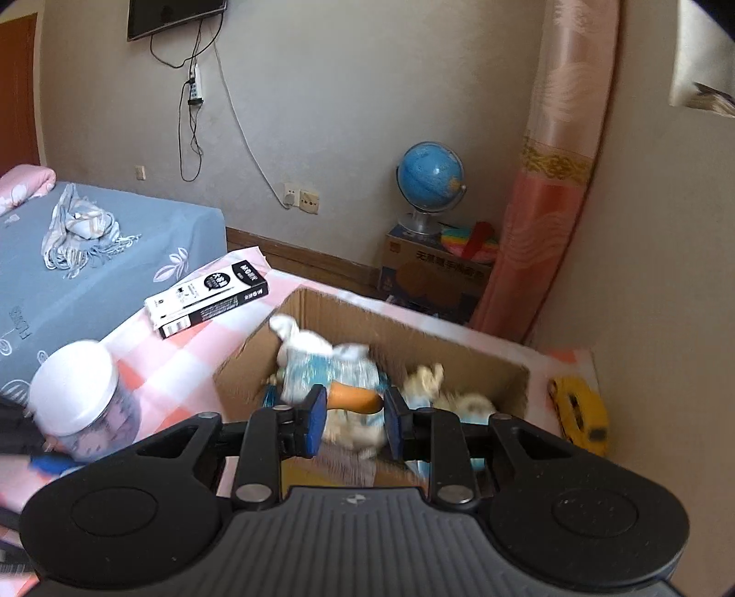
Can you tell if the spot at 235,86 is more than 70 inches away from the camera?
no
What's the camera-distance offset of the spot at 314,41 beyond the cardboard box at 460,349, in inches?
That's about 24.2 inches.
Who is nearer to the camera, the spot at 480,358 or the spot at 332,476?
The spot at 332,476 is nearer the lens.
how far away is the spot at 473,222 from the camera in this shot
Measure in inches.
43.0 inches, roughly.
